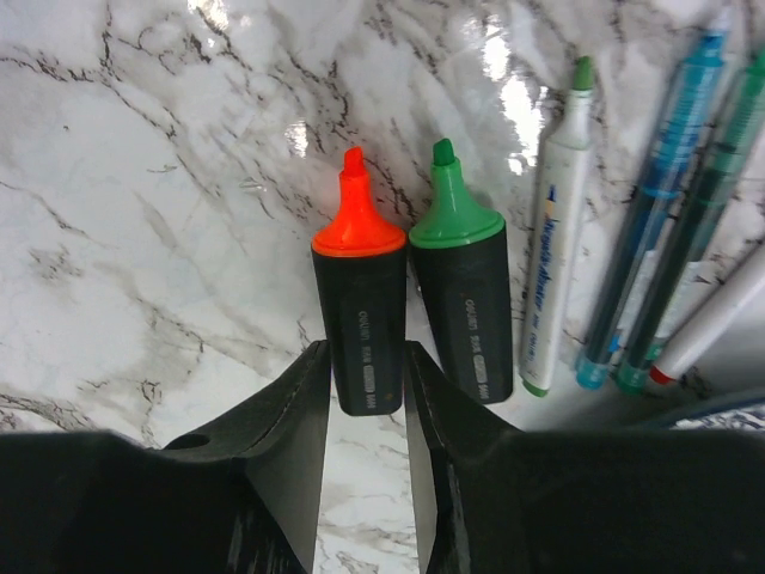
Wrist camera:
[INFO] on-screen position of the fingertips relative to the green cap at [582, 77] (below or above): below
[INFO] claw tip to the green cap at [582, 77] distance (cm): 9.6
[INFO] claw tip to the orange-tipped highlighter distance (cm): 3.6
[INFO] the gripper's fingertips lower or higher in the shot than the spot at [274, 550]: higher
